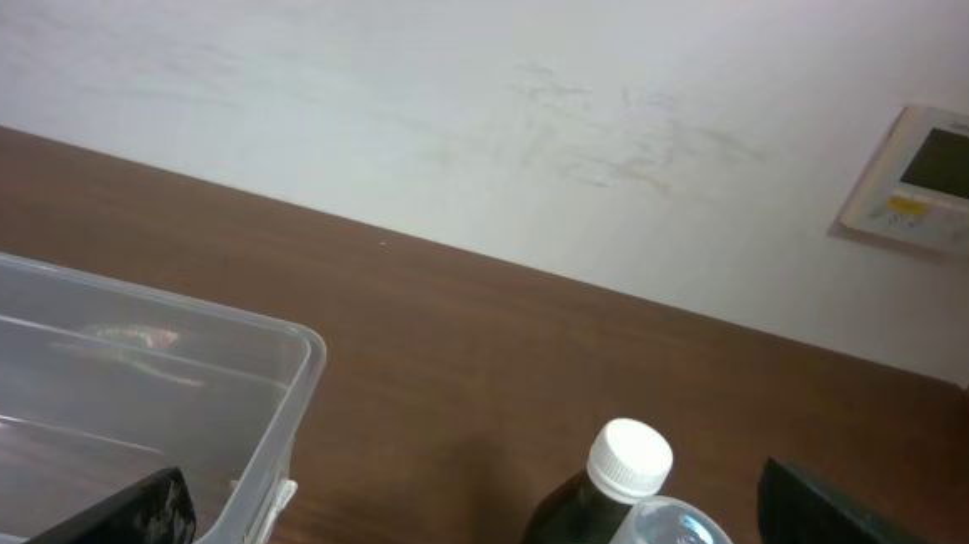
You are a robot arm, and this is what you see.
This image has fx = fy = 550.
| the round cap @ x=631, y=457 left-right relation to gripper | right |
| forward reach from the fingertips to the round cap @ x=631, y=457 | 9.7 cm |
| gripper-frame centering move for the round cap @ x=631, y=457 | 7.0 cm to the right; 7.4 cm down |
